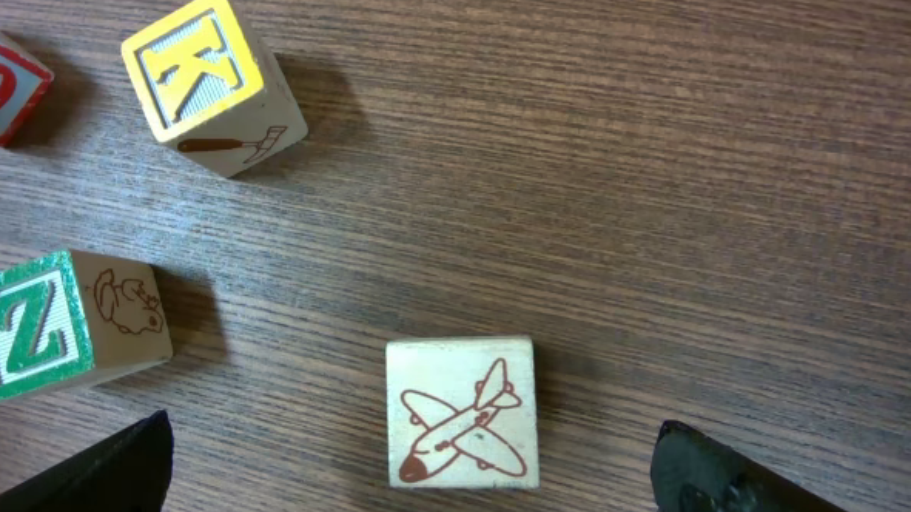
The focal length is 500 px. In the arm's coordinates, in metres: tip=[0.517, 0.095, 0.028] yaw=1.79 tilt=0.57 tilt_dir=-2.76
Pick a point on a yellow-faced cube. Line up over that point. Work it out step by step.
Yellow-faced cube: at (210, 85)
Spot straight below the gripper: (415, 438)
Offset right in the picture ≈ -0.048 m
Offset up in the picture ≈ 0.077 m
Picture right, in the arm's axes = (cos(yaw), sin(yaw)) = (cos(1.79), sin(1.79)) = (-0.217, 0.976)
Picture up, in the arm's axes = (-sin(yaw), cos(yaw)) = (-0.976, -0.217)
Move = offset right × picture right + offset up × picture up = -0.048 × (-0.217, 0.976) + 0.077 × (-0.976, -0.217) = (-0.065, -0.064) m
Goal = tip + move = (0.517, 0.095) + (-0.065, -0.064) = (0.452, 0.031) m
Length of the move = √((-0.065)² + (-0.064)²) = 0.091 m
Lined up to begin with (within 0.02 m)? 0.091 ≥ 0.02, so no
